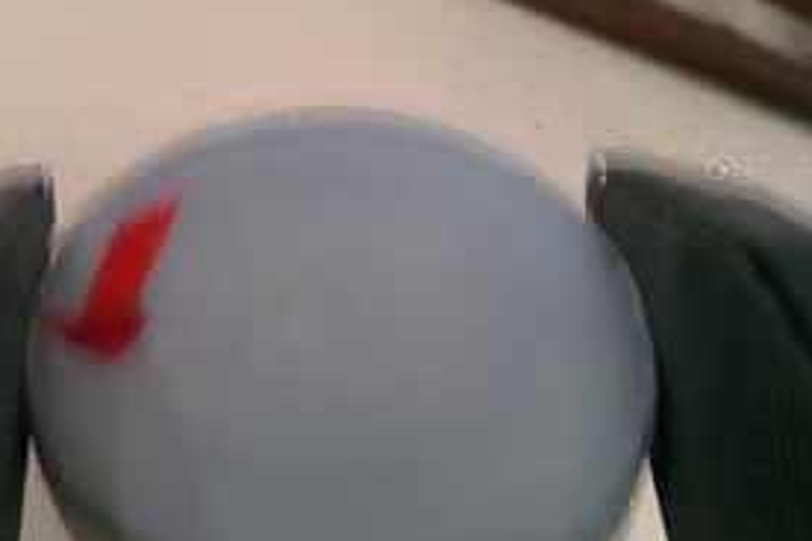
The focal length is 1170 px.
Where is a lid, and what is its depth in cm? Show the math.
Position in the image: (339, 410)
Endpoints: (27, 392), (654, 392)
Size in the image = 654 − 27 = 627 px
Actual size ≈ 4.6 cm
Distance = focal length × actual size / size in the image = 1170 × 4.6 / 627 = 8.6 cm
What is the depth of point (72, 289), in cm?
9.2
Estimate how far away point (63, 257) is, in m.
0.097
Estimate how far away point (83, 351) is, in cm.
8.8
